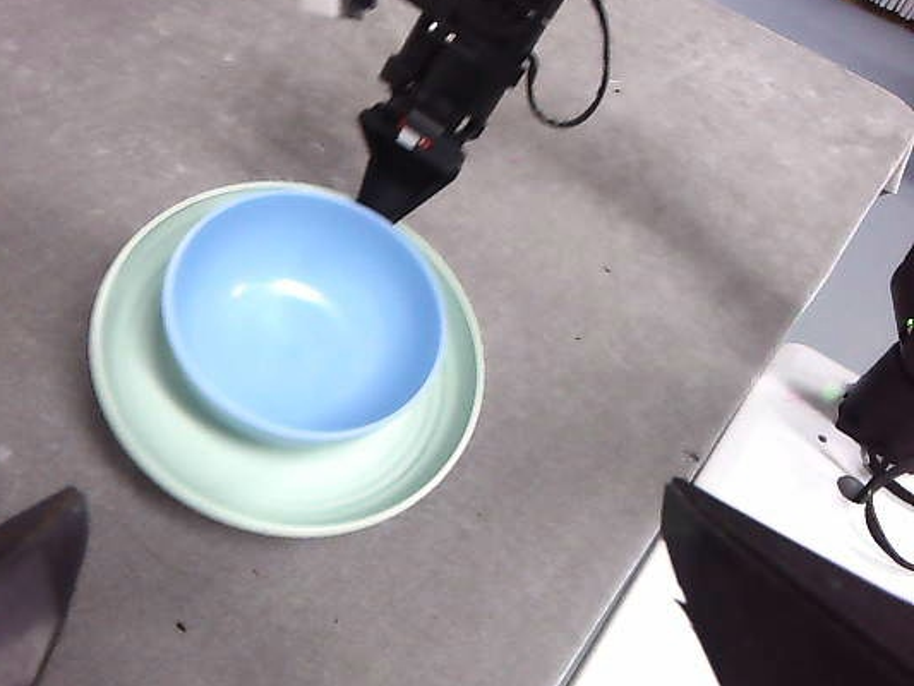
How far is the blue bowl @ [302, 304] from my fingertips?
34.8 cm
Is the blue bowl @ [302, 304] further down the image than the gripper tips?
no
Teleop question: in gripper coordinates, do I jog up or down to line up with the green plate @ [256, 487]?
down
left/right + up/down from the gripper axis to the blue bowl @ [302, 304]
4.6 cm to the left, then 8.4 cm down
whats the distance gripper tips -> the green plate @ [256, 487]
28.5 cm
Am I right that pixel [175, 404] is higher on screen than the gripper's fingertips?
yes
